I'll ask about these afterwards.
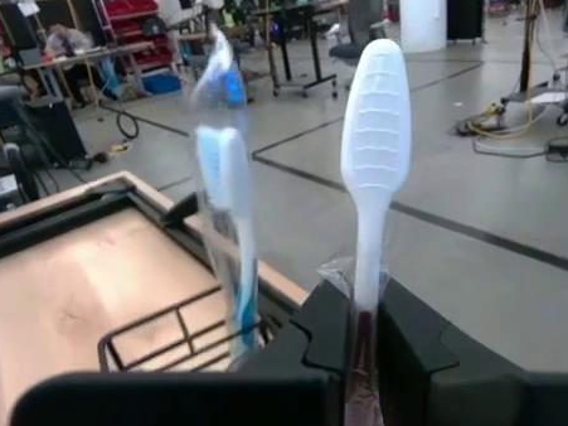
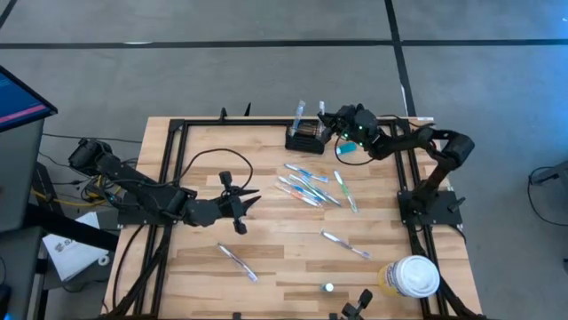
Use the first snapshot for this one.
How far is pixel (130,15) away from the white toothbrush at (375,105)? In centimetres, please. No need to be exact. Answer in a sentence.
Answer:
A straight line from pixel (130,15) to the white toothbrush at (375,105) would be 631 centimetres long.
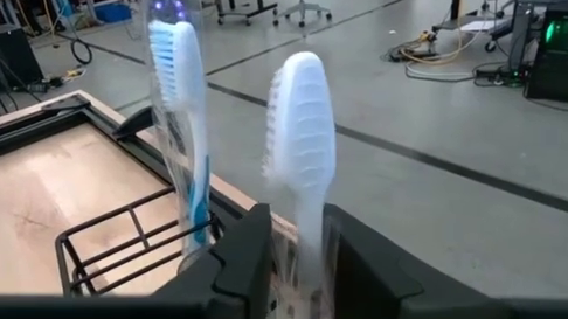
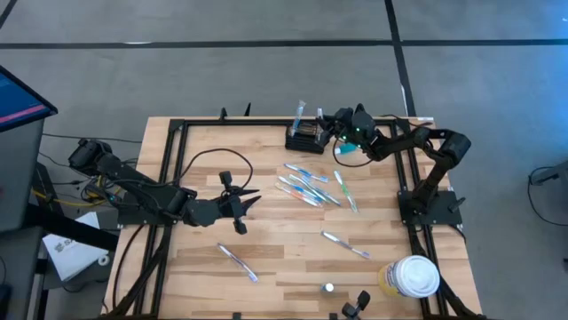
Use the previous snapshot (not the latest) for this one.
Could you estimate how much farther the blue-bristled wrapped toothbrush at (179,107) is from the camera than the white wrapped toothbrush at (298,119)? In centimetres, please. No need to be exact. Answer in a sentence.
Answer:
The range offset of the blue-bristled wrapped toothbrush at (179,107) beyond the white wrapped toothbrush at (298,119) is 6 centimetres.
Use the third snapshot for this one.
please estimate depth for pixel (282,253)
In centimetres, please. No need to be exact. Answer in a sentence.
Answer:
Pixel (282,253) lies at roughly 9 centimetres from the camera.
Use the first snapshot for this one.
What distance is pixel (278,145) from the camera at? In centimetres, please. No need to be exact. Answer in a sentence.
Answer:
The estimated depth of pixel (278,145) from the camera is 337 centimetres.
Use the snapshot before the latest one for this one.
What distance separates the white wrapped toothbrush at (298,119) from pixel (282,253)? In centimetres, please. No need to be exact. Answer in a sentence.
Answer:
Going straight from the white wrapped toothbrush at (298,119) to pixel (282,253) covers 3 centimetres.
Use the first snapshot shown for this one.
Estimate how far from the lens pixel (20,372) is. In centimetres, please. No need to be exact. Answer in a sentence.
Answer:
Pixel (20,372) sits 34 centimetres from the camera.
